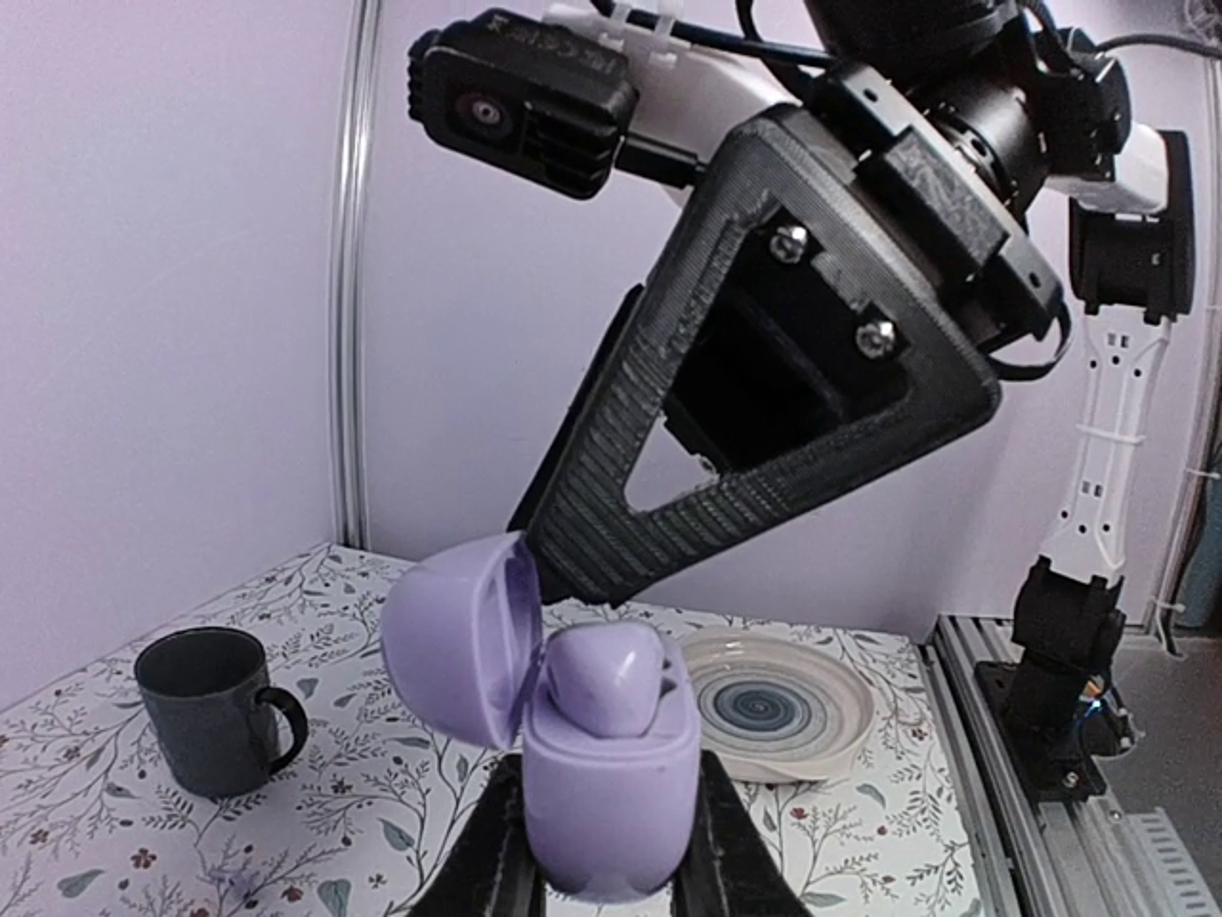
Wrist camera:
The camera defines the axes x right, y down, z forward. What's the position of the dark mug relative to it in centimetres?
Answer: (-26.4, 15.0, 37.9)
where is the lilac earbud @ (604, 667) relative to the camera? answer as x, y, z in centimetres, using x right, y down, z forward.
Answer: (0.0, 2.3, 6.5)
